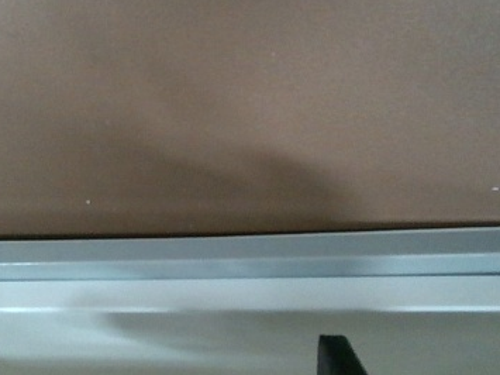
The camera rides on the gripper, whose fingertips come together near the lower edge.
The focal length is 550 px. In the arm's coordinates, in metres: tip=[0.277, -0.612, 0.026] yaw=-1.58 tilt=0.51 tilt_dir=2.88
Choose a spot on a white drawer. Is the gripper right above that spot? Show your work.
White drawer: pixel (202, 254)
Spot straight below the gripper: (163, 337)
Error right in the image ≈ 0.011 m
Error up in the image ≈ 0.023 m
Image right, in the arm's axes = (cos(yaw), sin(yaw)) = (cos(-1.58), sin(-1.58)) = (-0.009, -1.000)
Image up, in the arm's axes = (-sin(yaw), cos(yaw)) = (1.000, -0.009)
Move = error right × image right + error up × image up = 0.011 × (-0.009, -1.000) + 0.023 × (1.000, -0.009) = (0.023, -0.011) m
Target = tip + move = (0.277, -0.612) + (0.023, -0.011) = (0.300, -0.623) m
Distance to move = √(0.023² + (-0.011)²) = 0.025 m
Lined up (within 0.02 m)? 0.025 ≥ 0.02, so no
